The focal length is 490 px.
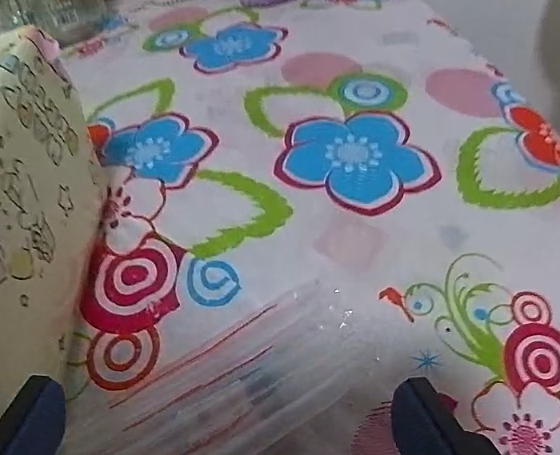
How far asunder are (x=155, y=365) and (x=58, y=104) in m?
0.11

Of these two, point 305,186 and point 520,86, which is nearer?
point 305,186

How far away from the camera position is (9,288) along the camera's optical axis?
131 millimetres

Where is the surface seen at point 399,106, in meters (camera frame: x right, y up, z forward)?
(0.070, 0.070, 0.275)

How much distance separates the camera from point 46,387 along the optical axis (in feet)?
0.32

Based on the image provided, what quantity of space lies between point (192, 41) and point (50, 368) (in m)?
0.30

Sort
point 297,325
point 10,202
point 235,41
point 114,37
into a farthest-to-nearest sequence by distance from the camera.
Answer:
point 114,37 → point 235,41 → point 297,325 → point 10,202

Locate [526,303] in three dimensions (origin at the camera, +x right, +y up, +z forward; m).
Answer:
(0.095, -0.027, 0.170)

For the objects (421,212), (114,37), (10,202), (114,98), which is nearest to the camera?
(10,202)

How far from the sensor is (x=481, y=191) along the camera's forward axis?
8.53 inches

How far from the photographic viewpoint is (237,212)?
221mm

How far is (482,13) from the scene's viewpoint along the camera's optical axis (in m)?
0.60

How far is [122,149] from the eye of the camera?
0.27 m

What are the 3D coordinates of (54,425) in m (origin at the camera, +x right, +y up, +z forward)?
(-0.051, -0.046, 0.099)

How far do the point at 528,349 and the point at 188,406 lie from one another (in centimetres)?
12.0

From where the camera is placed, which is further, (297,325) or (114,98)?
(114,98)

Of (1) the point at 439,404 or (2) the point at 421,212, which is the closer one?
(1) the point at 439,404

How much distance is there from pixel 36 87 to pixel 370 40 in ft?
0.84

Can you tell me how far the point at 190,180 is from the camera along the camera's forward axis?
242mm

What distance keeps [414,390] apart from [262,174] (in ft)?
0.50

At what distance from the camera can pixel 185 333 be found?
177 mm

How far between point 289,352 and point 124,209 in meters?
0.12

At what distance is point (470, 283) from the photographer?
0.591ft
